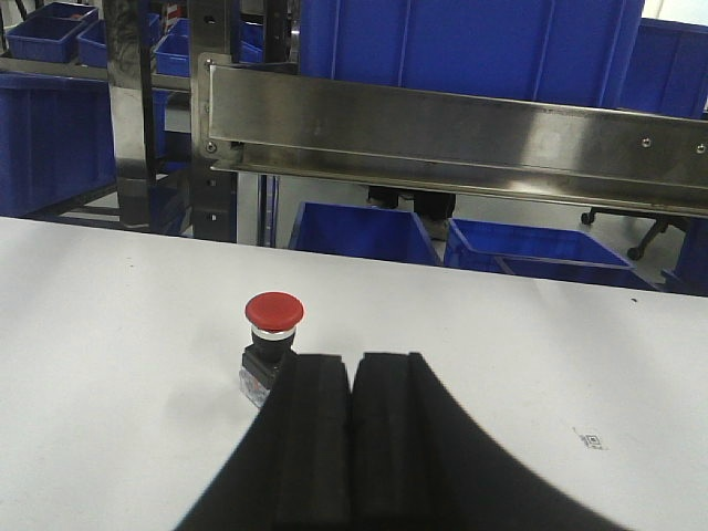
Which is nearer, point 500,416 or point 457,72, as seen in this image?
point 500,416

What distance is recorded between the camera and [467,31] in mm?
514

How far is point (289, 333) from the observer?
353 millimetres

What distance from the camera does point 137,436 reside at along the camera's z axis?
333 mm

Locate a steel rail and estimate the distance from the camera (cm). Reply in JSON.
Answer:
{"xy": [443, 137], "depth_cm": 53.4}

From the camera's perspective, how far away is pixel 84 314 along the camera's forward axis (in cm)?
43.4

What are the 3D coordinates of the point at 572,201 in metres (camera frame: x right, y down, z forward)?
(0.231, -0.051, 0.583)

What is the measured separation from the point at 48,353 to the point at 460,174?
15.69 inches

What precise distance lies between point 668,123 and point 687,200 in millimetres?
94

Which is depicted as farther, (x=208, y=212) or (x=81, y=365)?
(x=208, y=212)

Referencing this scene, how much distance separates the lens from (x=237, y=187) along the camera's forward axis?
73.2cm

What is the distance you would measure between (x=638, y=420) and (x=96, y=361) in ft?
1.276

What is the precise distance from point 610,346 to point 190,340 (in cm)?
35.2

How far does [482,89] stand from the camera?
52.8cm

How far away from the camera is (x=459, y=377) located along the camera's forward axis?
418mm

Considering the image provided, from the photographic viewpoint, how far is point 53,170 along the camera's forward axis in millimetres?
750

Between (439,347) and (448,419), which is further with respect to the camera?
(439,347)

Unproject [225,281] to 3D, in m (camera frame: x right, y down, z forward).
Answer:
(-0.118, 0.029, 0.496)
